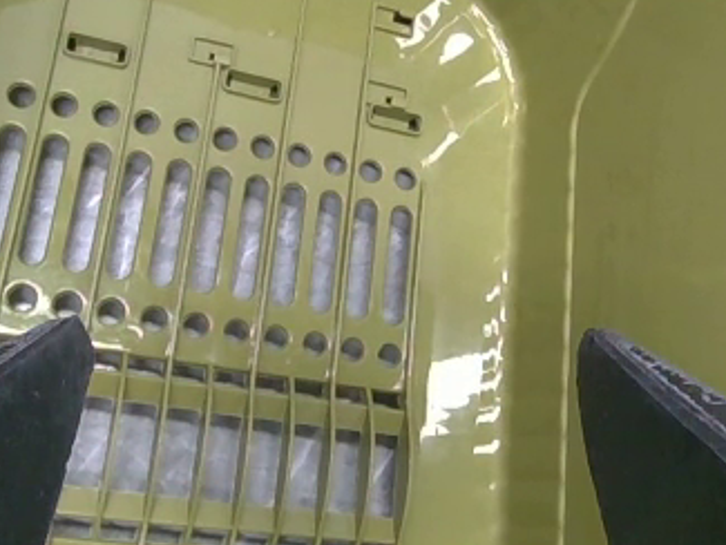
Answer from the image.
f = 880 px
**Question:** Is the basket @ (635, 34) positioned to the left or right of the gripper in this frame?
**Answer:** right

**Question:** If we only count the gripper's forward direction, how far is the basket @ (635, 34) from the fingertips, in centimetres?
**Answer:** 19.6 cm

